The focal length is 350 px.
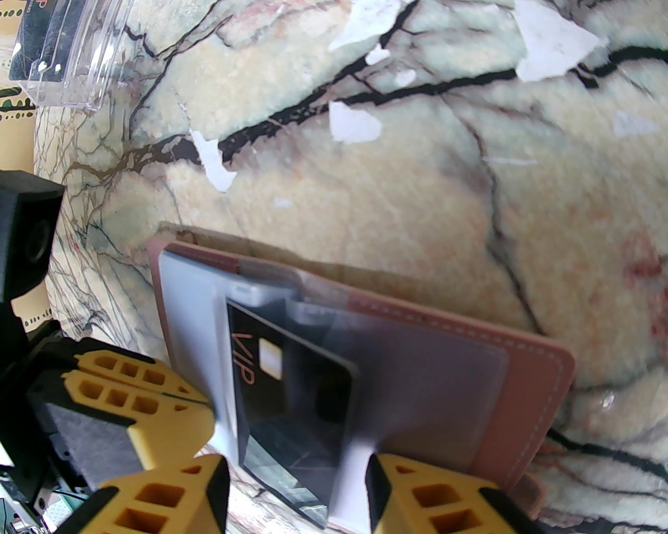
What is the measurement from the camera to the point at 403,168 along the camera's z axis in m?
0.077

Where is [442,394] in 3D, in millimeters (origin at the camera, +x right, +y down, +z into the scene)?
(33, 29, 73)

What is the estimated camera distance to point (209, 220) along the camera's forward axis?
126mm

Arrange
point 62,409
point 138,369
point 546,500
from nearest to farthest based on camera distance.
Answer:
point 546,500, point 62,409, point 138,369

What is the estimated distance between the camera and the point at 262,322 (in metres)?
0.100

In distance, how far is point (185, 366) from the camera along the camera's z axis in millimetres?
141

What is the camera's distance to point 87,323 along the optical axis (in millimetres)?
288

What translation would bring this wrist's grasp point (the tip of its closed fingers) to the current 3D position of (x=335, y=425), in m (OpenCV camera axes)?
(0.007, -0.006, 0.000)

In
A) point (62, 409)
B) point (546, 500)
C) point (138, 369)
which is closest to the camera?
point (546, 500)

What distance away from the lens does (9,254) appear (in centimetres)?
8.6

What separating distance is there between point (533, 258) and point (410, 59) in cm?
5.3

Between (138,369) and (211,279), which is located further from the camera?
(138,369)

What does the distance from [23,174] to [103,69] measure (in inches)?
4.49

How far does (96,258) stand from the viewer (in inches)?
8.82

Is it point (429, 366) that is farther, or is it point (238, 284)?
point (238, 284)

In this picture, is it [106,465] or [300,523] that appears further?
[300,523]

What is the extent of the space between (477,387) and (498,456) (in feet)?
0.072

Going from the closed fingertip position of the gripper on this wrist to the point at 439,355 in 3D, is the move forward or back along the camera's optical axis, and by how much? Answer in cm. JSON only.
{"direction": "back", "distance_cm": 1.8}

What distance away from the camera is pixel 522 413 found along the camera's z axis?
0.061m

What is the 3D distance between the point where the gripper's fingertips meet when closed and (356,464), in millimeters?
17

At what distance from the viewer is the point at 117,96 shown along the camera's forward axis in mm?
161

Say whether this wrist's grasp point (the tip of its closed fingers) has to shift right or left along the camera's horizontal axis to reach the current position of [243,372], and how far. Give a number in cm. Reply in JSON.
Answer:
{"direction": "left", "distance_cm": 2.1}

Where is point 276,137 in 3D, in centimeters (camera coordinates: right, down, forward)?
(-0.7, -3.9, 9.8)

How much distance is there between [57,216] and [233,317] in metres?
0.087

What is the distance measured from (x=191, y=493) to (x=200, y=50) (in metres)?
0.143

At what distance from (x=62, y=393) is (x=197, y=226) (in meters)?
0.085

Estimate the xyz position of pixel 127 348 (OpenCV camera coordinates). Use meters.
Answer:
(-0.122, 0.055, 0.220)
